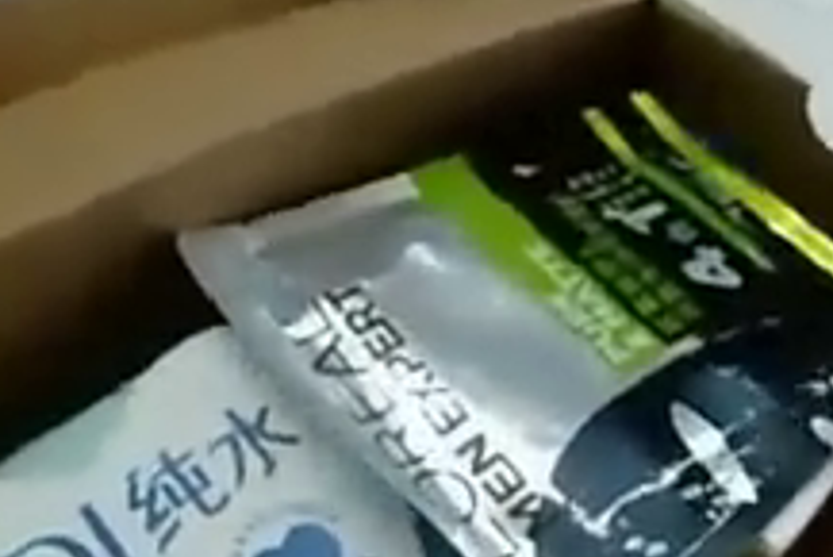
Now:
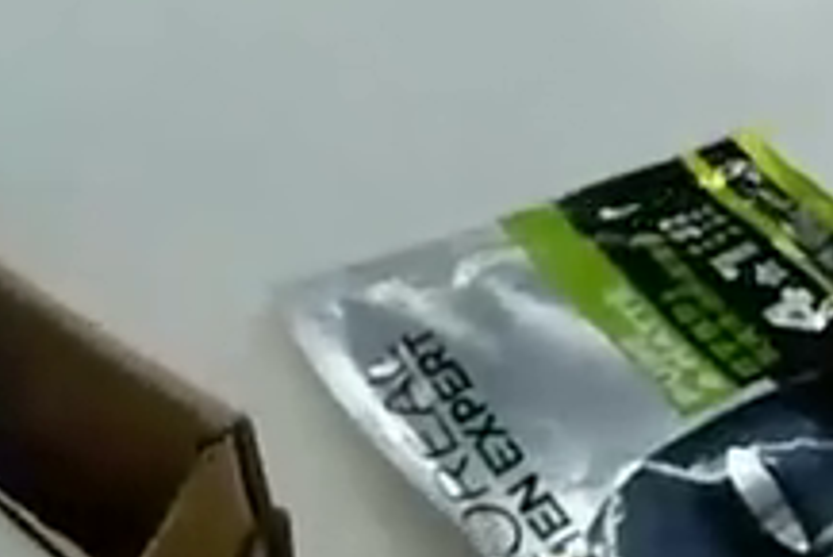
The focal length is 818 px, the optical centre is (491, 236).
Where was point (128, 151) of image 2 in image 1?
hidden
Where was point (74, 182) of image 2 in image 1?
hidden
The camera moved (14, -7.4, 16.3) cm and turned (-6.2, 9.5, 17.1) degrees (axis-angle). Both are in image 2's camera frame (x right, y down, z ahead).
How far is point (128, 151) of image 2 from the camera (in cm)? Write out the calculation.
In image 1: hidden, so can't triangulate
Estimated depth ~ 20.7 cm
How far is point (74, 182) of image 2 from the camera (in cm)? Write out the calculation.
In image 1: hidden, so can't triangulate
Estimated depth ~ 19.6 cm
